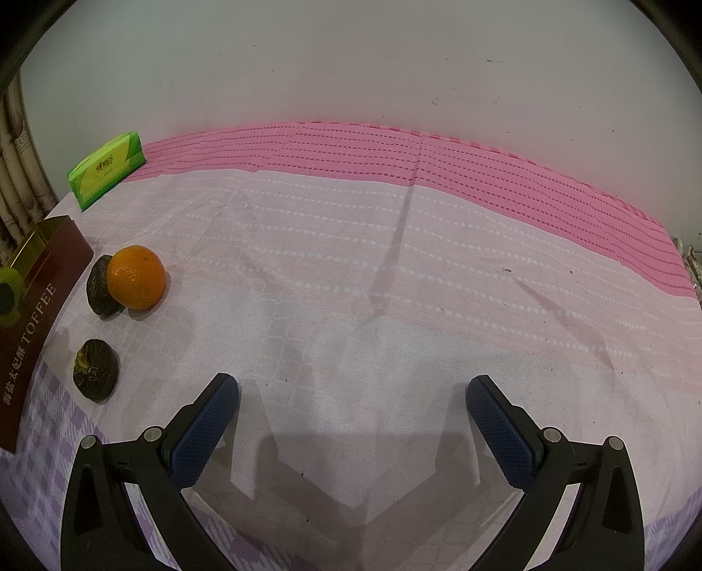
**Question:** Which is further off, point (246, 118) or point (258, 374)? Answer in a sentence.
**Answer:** That's point (246, 118).

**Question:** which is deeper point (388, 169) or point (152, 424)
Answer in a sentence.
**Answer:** It would be point (388, 169).

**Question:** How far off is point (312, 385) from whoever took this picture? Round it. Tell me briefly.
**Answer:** 4 in, roughly.

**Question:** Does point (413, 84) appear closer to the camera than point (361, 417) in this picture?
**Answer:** No.

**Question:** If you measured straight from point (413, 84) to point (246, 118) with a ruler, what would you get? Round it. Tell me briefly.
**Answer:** 10 in

